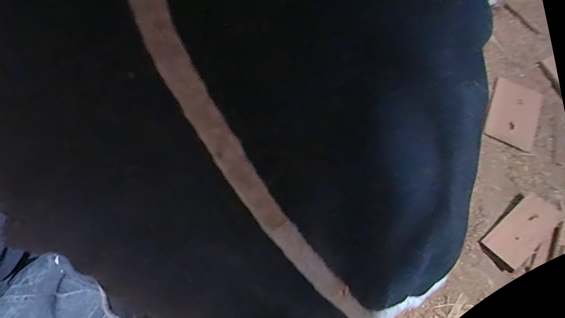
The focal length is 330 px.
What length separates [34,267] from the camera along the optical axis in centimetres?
32.7

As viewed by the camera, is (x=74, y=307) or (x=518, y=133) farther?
(x=518, y=133)

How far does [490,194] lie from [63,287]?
1.882 ft

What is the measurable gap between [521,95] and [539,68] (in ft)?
0.199

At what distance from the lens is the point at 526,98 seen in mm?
567

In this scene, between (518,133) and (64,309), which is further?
(518,133)

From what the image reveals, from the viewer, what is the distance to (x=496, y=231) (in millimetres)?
474

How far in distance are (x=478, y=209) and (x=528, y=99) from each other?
22.4 cm

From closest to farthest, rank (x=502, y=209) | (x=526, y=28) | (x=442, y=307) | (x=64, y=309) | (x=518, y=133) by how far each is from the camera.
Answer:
1. (x=64, y=309)
2. (x=442, y=307)
3. (x=502, y=209)
4. (x=518, y=133)
5. (x=526, y=28)

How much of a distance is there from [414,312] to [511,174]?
274 millimetres

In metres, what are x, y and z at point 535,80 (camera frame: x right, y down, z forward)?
(0.443, -0.138, 0.584)

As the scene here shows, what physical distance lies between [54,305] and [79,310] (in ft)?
0.072

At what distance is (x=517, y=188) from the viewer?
0.521 meters

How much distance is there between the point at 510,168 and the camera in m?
0.534

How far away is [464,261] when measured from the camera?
47.4cm

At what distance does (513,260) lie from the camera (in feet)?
1.481

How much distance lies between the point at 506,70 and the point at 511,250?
32.9 centimetres

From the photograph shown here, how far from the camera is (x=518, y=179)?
532mm

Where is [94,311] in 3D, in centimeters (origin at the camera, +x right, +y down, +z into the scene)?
(-18.1, 14.7, 32.2)

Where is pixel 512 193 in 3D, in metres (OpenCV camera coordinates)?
(0.355, 0.054, 0.515)

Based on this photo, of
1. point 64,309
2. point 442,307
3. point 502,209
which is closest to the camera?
point 64,309

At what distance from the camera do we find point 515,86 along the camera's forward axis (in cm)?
57.4
